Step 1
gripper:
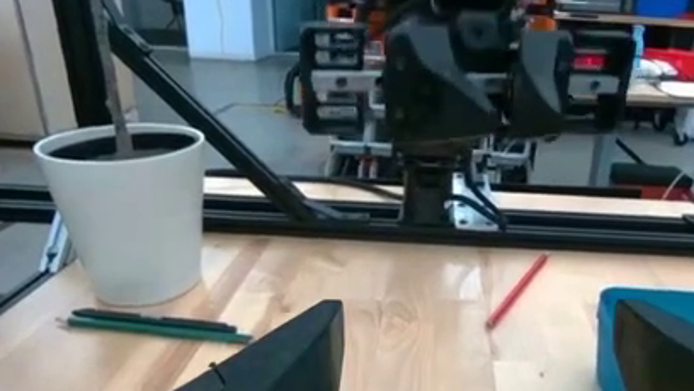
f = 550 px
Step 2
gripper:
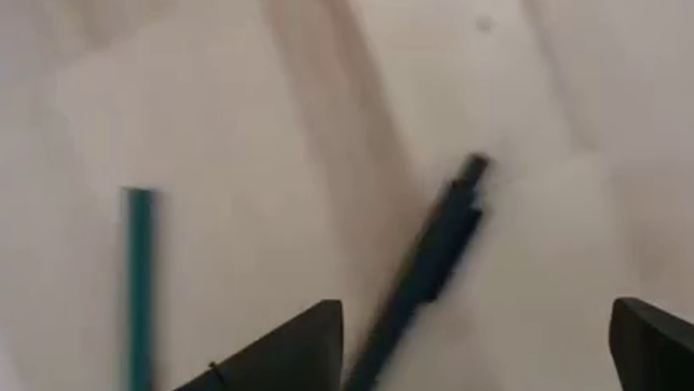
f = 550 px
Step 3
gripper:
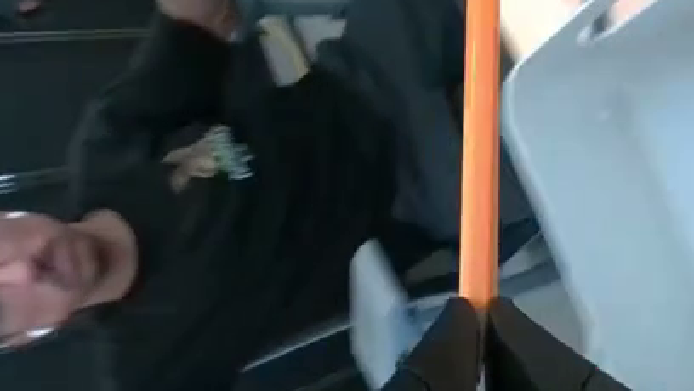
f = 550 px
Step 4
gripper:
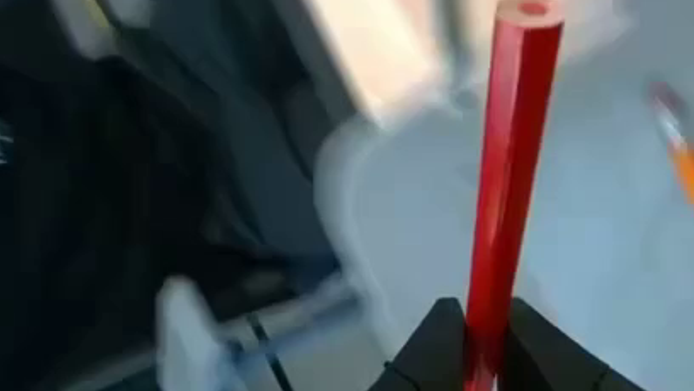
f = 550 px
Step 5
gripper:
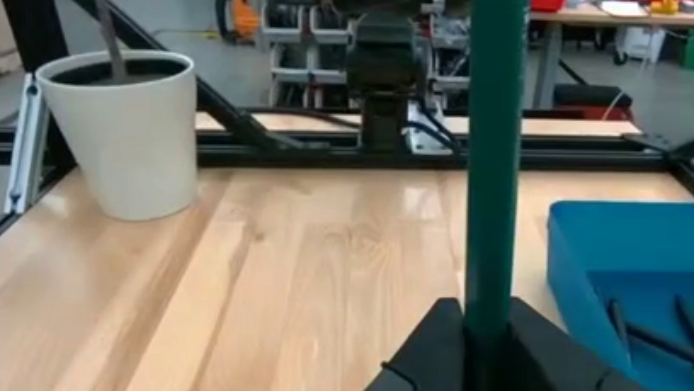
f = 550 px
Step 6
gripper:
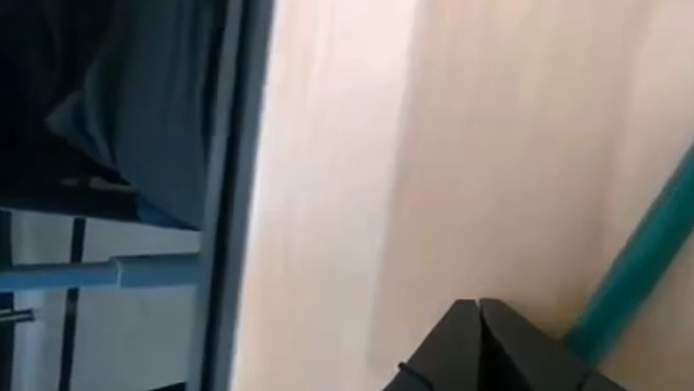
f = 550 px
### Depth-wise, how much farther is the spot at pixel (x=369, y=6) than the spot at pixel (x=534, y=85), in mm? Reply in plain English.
The spot at pixel (x=369, y=6) is 22 millimetres farther back.

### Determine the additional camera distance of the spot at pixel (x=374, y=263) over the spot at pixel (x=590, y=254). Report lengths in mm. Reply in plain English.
Roughly 28 millimetres.

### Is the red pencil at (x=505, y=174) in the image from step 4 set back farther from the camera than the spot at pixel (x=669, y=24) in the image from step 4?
no

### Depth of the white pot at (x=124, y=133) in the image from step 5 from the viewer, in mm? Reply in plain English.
Roughly 509 millimetres from the viewpoint.

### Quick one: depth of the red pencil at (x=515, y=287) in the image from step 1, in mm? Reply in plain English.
It's about 517 millimetres away.

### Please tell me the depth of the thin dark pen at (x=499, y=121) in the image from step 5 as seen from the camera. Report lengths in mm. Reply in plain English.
Maybe 75 millimetres.

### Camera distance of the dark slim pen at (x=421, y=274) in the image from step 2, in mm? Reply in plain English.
Roughly 151 millimetres.

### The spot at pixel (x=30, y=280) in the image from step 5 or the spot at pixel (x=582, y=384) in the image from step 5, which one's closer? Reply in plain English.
The spot at pixel (x=582, y=384) in the image from step 5 is the nearer one.

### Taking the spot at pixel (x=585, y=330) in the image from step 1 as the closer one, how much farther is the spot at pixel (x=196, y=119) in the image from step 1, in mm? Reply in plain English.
161 millimetres.

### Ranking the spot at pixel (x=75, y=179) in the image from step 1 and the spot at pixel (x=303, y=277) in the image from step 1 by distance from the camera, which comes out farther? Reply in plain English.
The spot at pixel (x=303, y=277) in the image from step 1, I'd say.

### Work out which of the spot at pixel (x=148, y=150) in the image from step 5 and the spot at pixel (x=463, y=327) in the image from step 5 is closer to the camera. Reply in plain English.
The spot at pixel (x=463, y=327) in the image from step 5 is closer.

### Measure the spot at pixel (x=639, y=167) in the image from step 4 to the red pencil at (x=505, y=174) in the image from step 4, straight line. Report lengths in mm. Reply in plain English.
I get 137 millimetres.

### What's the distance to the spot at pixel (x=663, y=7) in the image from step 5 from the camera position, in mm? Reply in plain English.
Depth: 2085 millimetres.

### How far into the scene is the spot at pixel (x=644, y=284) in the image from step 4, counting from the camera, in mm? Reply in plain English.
Around 187 millimetres.

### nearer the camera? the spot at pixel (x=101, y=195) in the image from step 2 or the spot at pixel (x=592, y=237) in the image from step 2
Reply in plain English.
The spot at pixel (x=592, y=237) in the image from step 2 is closer to the camera.

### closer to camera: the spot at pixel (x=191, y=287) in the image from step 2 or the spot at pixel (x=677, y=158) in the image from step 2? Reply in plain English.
That's the spot at pixel (x=677, y=158) in the image from step 2.

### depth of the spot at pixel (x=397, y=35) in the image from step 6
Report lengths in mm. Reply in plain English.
It's about 112 millimetres away.

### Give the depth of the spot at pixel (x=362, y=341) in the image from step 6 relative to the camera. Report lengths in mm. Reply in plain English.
Around 117 millimetres.

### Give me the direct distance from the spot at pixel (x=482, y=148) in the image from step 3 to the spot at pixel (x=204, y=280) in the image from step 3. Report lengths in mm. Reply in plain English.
Roughly 496 millimetres in a straight line.

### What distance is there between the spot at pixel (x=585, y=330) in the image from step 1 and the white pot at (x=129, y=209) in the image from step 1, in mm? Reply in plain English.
Best guess: 393 millimetres.

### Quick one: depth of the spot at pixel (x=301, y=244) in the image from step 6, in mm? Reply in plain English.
128 millimetres or so.

